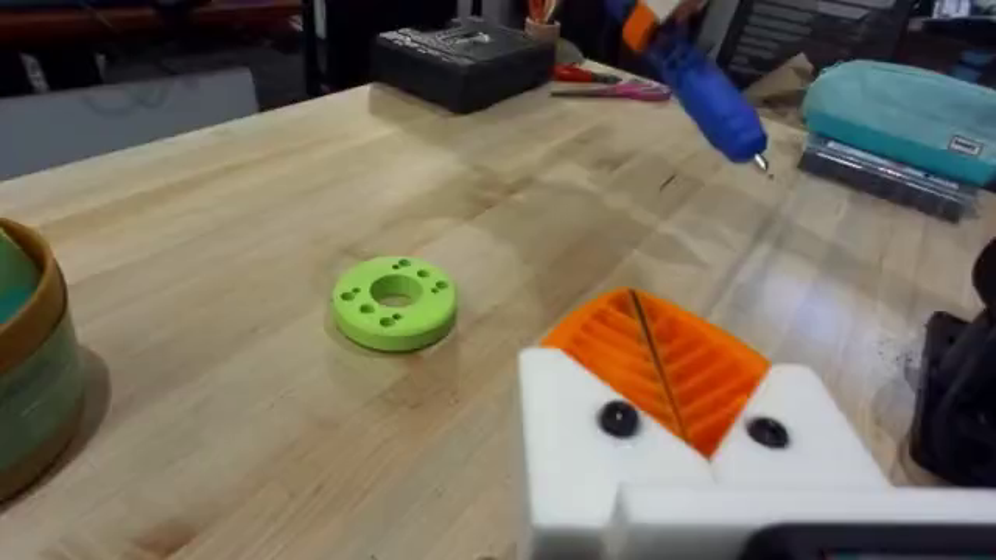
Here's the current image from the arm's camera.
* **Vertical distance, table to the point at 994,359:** 7.8 cm
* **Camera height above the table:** 28.3 cm
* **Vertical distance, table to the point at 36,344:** 8.0 cm
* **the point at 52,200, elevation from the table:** 0.0 cm
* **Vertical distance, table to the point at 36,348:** 7.9 cm
